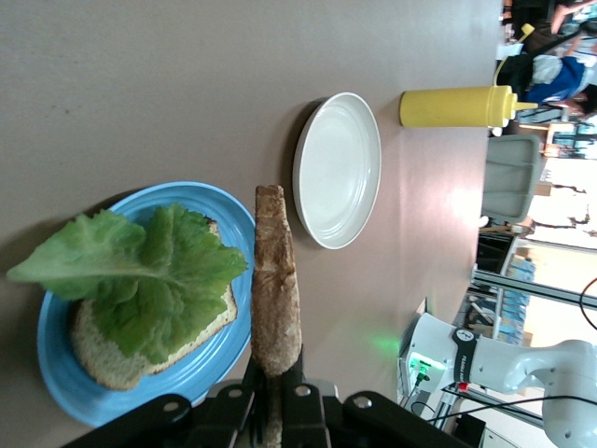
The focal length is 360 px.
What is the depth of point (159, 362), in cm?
28.9
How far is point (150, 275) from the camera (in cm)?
26.2
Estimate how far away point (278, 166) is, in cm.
40.8
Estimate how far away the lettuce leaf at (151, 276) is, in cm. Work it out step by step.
Real size ≈ 12.3 cm
Edges: (69, 223), (214, 318)
Size in pixels = sqrt((214 - 69)^2 + (318 - 223)^2) = 173 px
Distance from the camera = focal length * real size / size in pixels = 360 * 12.3 / 173 = 25.6 cm
